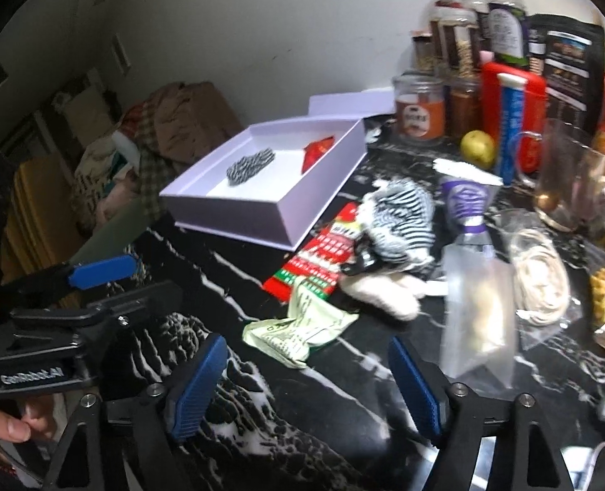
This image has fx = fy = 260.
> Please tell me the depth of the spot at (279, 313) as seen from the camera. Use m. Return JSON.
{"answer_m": 0.204}
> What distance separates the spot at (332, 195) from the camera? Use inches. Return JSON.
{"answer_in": 11.9}
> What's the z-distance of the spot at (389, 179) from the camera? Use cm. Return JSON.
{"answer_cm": 30.9}
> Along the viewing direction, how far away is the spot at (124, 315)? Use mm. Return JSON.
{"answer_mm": 92}
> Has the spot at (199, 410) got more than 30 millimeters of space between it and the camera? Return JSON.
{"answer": true}
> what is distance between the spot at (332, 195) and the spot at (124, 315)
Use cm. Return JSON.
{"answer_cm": 25.7}
